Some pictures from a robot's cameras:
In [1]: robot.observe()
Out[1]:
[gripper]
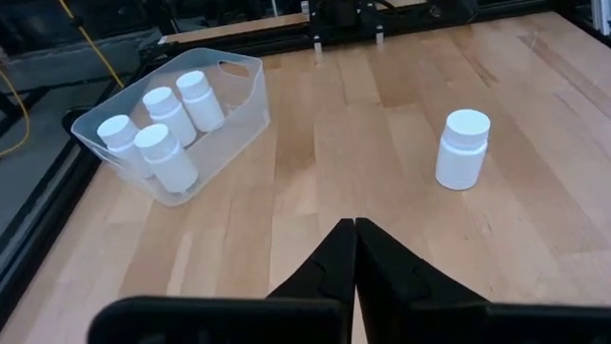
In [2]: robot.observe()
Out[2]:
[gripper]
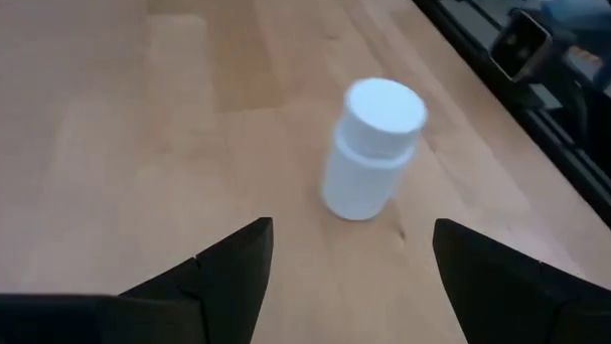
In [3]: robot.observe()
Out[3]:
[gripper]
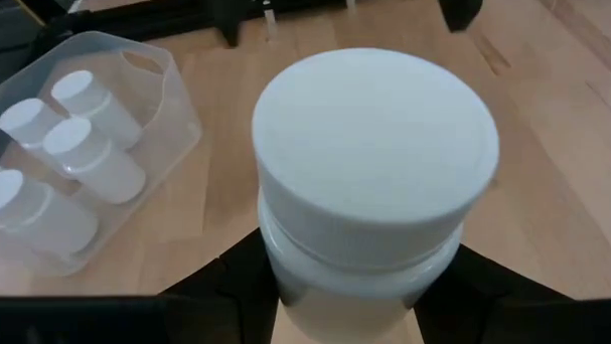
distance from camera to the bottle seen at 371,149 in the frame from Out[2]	160 mm
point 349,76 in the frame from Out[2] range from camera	296 mm
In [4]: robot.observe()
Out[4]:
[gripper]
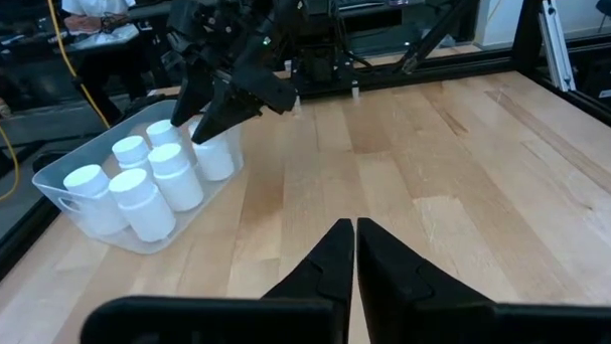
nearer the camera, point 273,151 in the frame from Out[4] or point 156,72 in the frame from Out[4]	Point 273,151 in the frame from Out[4]
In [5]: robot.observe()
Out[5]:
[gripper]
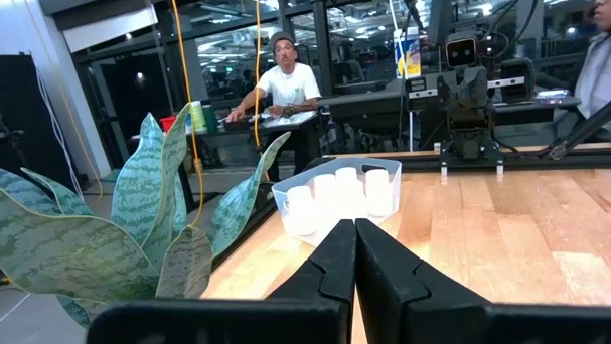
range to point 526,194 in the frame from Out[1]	295 mm
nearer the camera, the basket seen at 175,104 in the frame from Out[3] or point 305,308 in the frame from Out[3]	Point 305,308 in the frame from Out[3]
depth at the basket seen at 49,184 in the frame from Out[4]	339 mm
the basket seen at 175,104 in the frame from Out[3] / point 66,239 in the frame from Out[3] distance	132 mm
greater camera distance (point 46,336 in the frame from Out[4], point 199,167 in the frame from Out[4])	Point 199,167 in the frame from Out[4]
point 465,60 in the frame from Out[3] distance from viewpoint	315 mm
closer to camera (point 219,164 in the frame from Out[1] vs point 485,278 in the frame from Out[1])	Point 485,278 in the frame from Out[1]
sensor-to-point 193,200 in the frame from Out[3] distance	277 mm
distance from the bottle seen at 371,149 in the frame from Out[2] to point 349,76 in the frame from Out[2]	155 mm
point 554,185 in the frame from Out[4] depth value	326 mm
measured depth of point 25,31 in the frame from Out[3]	2301 mm
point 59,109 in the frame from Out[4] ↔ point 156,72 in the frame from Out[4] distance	1600 mm
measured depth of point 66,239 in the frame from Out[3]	243 mm
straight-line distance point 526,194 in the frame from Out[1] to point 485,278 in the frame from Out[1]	101 mm
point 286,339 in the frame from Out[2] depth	171 mm
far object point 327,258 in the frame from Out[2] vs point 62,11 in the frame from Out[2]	Point 62,11 in the frame from Out[2]
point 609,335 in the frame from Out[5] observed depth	33 mm
